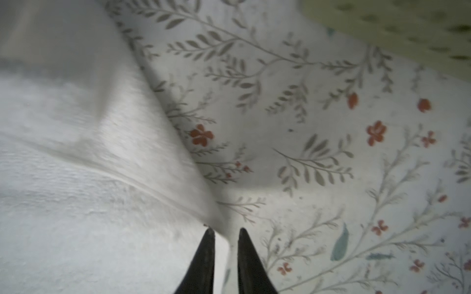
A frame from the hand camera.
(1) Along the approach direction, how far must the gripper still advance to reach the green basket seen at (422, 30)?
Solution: About 1.2 inches
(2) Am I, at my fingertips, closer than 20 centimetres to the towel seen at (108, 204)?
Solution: Yes
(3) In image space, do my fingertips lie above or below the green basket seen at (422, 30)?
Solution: Below
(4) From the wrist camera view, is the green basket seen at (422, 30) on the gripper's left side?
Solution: No
